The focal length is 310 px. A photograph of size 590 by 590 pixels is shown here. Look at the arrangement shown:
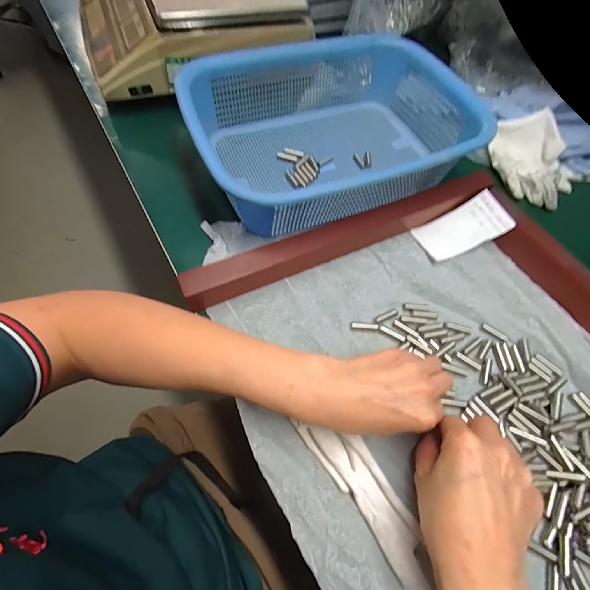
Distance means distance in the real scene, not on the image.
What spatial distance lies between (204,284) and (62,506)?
19.6cm

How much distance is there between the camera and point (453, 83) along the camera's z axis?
1.330 feet

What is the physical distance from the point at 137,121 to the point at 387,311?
0.44 meters

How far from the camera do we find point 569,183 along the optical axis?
44.8 cm

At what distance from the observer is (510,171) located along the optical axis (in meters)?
0.44

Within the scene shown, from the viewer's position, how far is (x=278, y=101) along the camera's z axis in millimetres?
440

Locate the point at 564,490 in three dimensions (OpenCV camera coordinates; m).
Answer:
(0.226, 0.165, 0.259)

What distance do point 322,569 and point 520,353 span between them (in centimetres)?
26.9

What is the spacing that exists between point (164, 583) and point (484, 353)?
352mm

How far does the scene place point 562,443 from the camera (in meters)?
0.28

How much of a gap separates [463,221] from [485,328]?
0.14 m

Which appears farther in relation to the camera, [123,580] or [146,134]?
[146,134]

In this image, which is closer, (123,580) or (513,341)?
(123,580)

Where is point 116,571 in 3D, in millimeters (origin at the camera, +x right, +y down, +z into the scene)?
(-129, 200, 223)

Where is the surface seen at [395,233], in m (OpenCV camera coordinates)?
(0.127, -0.077, 0.387)

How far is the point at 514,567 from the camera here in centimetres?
17.7

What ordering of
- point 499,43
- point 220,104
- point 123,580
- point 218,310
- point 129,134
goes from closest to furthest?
point 123,580
point 218,310
point 220,104
point 129,134
point 499,43

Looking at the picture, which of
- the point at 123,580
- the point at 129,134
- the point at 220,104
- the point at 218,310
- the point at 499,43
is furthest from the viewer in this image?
the point at 499,43

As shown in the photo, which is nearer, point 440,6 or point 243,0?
point 243,0

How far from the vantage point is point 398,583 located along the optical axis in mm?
221

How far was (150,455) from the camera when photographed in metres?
0.36

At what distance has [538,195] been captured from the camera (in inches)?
16.86

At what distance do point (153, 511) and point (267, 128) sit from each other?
487 mm
